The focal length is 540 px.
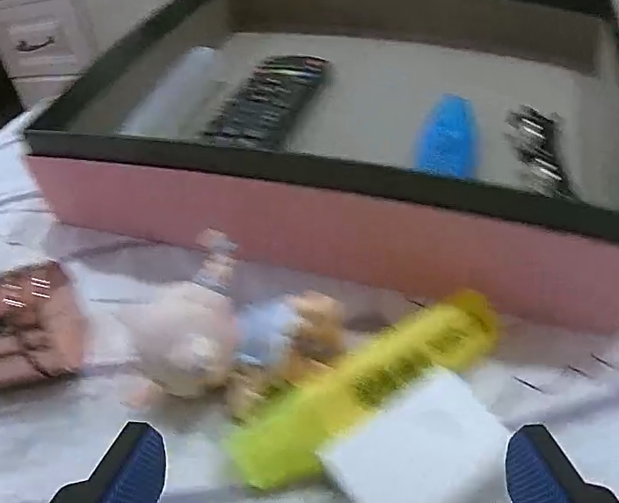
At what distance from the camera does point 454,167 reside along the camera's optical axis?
0.773ft

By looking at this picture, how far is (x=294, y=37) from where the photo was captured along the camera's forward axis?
0.375m

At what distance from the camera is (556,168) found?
233 mm

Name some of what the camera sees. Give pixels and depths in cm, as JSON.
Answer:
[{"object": "pig doll", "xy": [201, 340], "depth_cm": 17.0}, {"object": "black clip", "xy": [535, 138], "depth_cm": 24.8}, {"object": "yellow marker", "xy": [367, 383], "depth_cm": 17.0}, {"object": "remote", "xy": [268, 98], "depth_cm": 28.7}, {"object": "pink box", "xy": [342, 236], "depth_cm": 20.2}, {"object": "white charger block", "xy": [420, 471], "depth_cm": 14.3}]

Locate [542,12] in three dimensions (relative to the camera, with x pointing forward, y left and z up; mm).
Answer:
(313, -152, 162)

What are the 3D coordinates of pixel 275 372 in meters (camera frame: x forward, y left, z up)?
(0.176, 0.011, -0.040)

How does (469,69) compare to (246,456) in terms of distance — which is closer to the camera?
(246,456)

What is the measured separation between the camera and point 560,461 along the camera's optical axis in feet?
0.297

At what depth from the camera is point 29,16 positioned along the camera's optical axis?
868 mm

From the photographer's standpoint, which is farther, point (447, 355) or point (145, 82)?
point (145, 82)

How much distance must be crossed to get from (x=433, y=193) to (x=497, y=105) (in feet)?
0.497

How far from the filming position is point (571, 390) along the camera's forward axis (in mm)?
172

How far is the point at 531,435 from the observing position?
10.1 cm

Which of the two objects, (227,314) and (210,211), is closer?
(227,314)

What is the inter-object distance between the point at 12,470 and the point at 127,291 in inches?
3.63

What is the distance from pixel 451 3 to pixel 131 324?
29.2 cm

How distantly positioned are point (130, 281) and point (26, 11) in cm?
91.2

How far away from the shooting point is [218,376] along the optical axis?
0.179m
